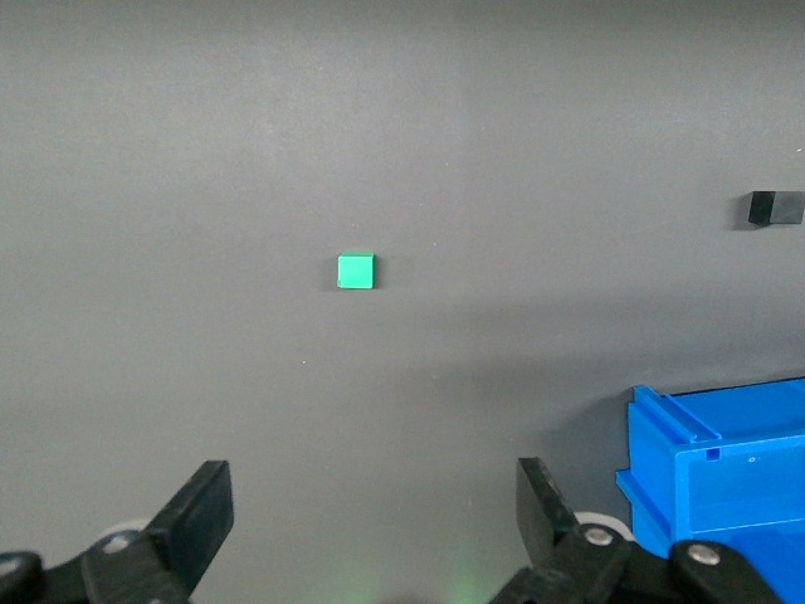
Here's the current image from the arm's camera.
Compute the up-down displacement of the green cube from the gripper's pointing axis in the gripper frame. No need to be exact.
8 cm up
Relative to the gripper, is the green cube on the left? (yes/no)
yes
Along the approach vector, what's the offset from the TCP to the green cube? No need to be exact.
~38 cm
